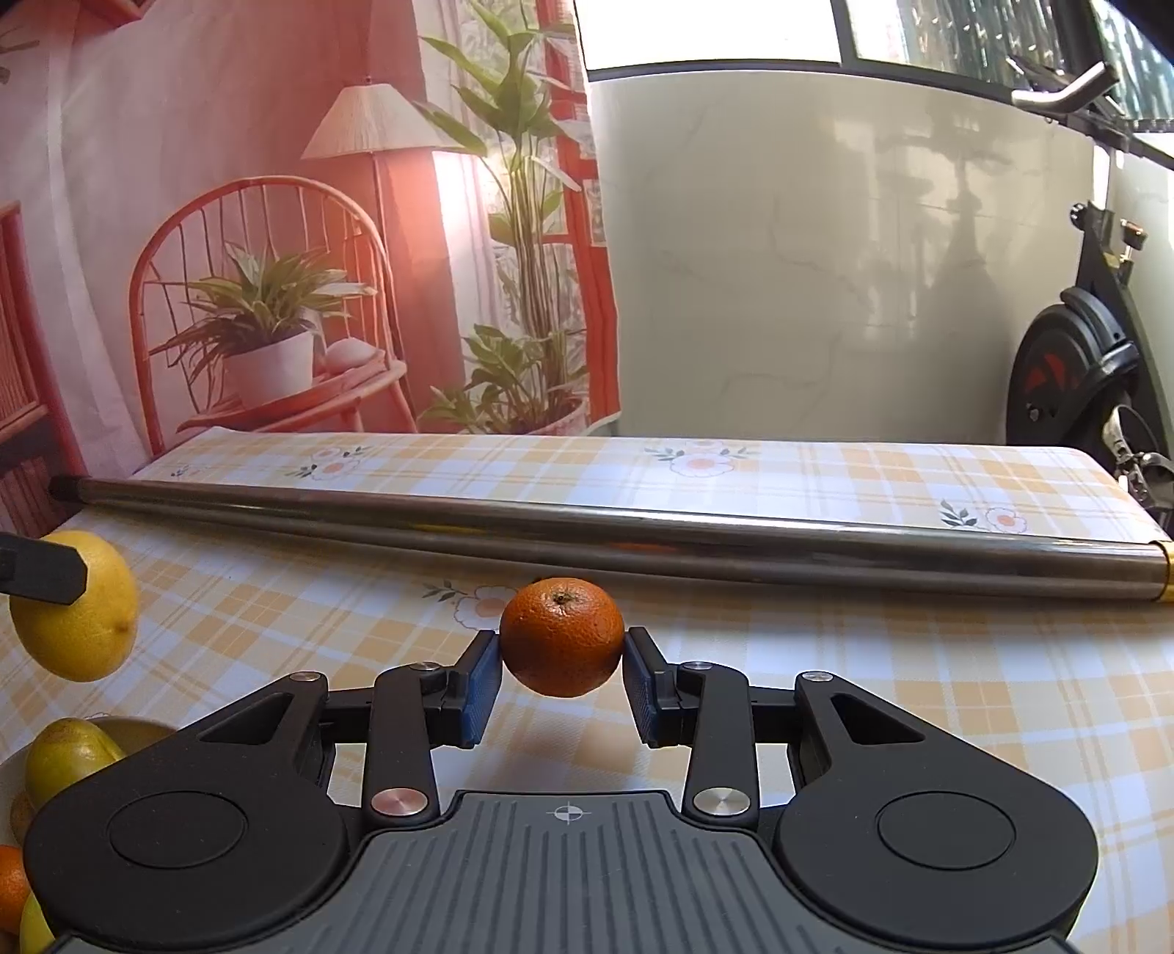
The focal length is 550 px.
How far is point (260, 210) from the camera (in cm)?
59.9
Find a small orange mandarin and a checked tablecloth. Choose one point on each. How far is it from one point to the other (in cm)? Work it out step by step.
Small orange mandarin: at (563, 637), depth ≈ 13.3 cm
Checked tablecloth: at (916, 682), depth ≈ 16.0 cm
Difference in the image plane ≈ 13.0 cm
Depth difference = 16.0 - 13.3 = 2.7 cm
Total distance = √(difference in the image plane² + depth difference²) = √(13.0² + 2.7²) = 13.3 cm
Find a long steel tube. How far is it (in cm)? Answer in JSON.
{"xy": [587, 529], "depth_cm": 23.3}
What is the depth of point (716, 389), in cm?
126.8
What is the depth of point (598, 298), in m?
1.075
